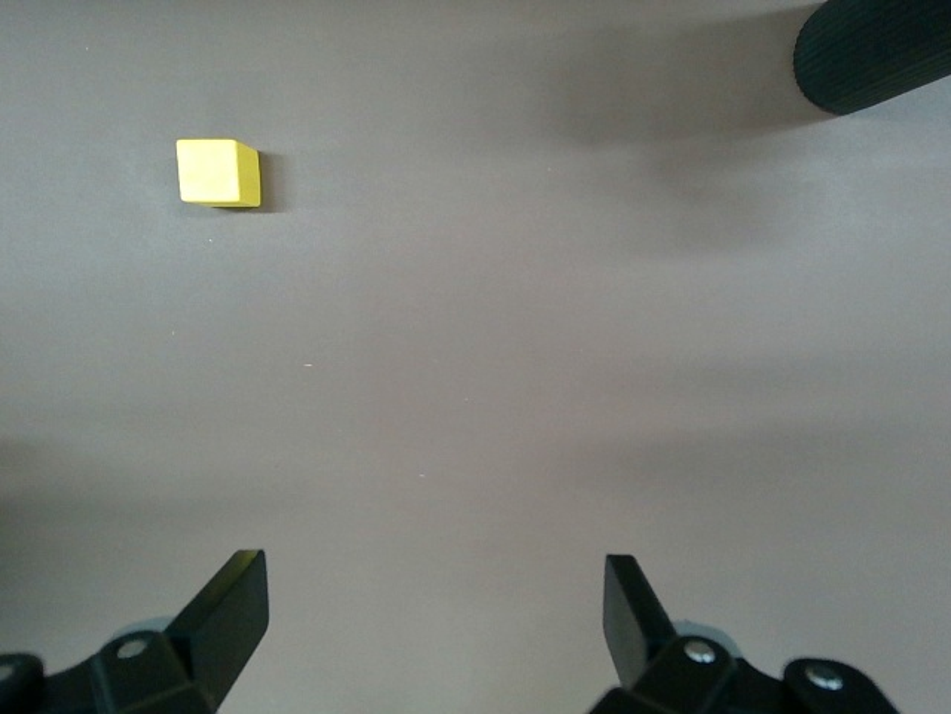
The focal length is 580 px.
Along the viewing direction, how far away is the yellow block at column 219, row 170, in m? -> Somewhere near 0.465m.
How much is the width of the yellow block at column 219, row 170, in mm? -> I'd say 64mm.
